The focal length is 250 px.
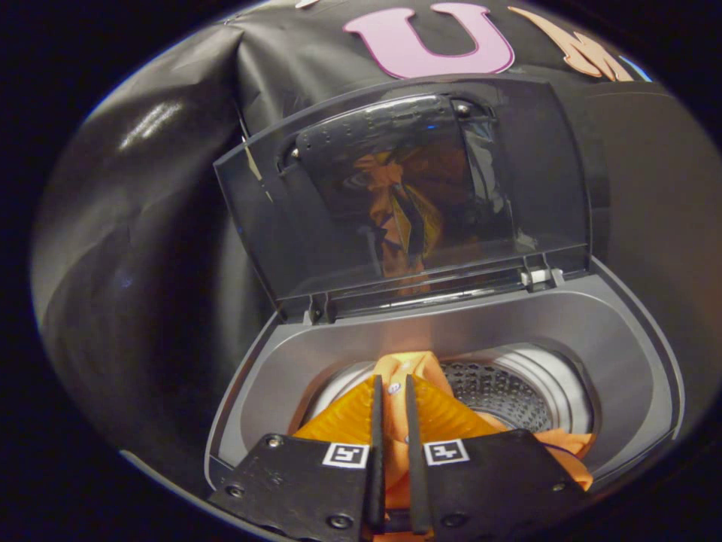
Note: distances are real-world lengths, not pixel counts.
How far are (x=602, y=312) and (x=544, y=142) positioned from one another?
0.583ft

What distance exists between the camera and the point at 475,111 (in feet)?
0.48

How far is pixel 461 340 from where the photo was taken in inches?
8.28

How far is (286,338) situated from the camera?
0.24 metres

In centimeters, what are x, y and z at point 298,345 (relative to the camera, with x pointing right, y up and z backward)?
(-6.8, -9.0, -24.7)

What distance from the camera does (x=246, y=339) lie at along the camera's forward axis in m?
0.37

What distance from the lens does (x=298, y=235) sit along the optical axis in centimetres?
23.9

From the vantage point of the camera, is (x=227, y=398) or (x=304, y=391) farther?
(x=304, y=391)

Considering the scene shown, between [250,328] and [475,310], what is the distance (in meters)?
0.35

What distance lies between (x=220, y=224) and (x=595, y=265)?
0.51 meters

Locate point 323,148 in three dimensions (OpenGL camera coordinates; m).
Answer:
(-0.036, 0.119, -0.185)

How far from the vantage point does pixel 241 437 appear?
0.14 metres

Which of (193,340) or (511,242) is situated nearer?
(511,242)

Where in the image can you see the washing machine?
(610, 339)

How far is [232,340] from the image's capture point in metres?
0.35

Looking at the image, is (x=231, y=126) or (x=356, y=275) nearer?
(x=356, y=275)

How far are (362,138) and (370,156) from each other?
0.064 ft

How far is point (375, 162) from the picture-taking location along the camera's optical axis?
187mm
